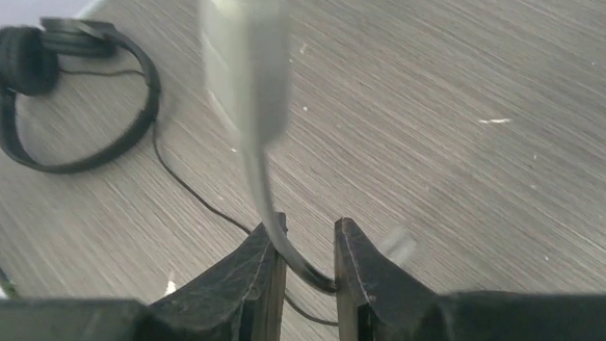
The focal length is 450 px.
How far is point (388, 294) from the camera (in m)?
0.083
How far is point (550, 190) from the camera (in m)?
0.331
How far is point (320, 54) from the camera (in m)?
0.423
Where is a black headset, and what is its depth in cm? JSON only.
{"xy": [23, 48], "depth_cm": 42.2}
